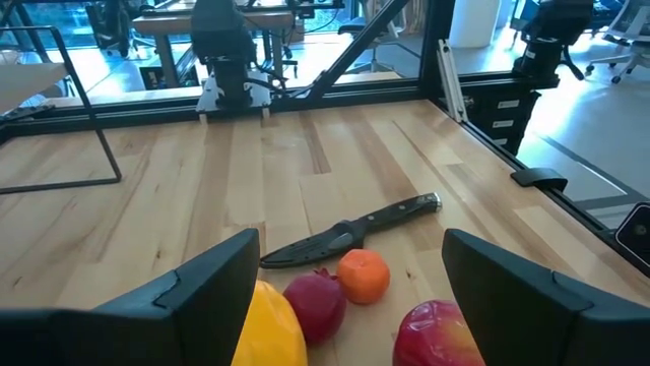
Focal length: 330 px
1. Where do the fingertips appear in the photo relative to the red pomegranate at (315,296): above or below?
The fingertips appear above the red pomegranate at (315,296) in the photo.
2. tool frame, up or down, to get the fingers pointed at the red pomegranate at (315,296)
Go down.
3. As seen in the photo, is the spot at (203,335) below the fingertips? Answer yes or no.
Yes.
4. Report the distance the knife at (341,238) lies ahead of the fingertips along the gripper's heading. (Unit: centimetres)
The knife at (341,238) is 17.4 cm ahead.
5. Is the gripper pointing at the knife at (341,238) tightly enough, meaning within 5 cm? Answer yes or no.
no
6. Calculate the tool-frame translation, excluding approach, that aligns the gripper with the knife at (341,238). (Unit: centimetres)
To line the gripper up with the knife at (341,238) in its own frame, it should move 0.3 cm to the right and 9.4 cm down.
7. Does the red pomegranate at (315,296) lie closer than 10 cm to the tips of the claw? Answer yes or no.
no
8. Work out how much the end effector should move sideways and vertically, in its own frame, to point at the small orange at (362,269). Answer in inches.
Move 0.6 in to the right and 3.6 in down.
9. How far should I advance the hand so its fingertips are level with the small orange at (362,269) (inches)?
Roughly 4.7 in ahead of the tips.
